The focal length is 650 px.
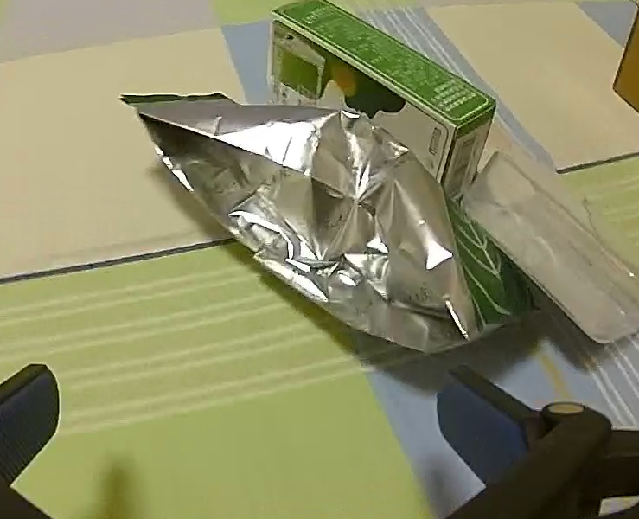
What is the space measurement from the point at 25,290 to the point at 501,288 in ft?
0.59

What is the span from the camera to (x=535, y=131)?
13.26 inches

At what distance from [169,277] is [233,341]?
0.04 metres

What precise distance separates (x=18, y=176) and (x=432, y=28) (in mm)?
275

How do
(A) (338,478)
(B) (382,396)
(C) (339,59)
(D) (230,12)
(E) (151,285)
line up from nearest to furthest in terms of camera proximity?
(A) (338,478) → (B) (382,396) → (E) (151,285) → (C) (339,59) → (D) (230,12)

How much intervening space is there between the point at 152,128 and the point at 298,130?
0.193ft

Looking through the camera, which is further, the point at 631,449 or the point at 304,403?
the point at 304,403

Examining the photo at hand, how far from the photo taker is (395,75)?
26.0 cm

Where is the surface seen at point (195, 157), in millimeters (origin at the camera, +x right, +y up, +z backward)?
(-48, 40, -248)

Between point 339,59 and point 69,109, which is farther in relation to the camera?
point 69,109

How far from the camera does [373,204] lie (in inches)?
8.95

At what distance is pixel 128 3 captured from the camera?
390 mm

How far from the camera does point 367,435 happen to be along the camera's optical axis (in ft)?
0.70

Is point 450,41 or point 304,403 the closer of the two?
point 304,403

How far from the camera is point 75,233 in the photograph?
25.9 centimetres

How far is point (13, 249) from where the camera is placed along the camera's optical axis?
0.817 feet

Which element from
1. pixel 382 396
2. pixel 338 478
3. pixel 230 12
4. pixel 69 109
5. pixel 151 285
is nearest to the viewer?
pixel 338 478

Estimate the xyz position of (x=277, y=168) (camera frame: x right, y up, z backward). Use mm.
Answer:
(-16, 34, -241)

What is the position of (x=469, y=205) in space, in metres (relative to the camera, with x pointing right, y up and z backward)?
(0.069, 0.024, -0.288)

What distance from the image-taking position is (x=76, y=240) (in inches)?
10.07

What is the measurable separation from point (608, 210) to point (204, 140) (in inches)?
7.86

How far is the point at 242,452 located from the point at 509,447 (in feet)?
0.38

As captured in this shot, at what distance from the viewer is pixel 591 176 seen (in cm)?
31.7
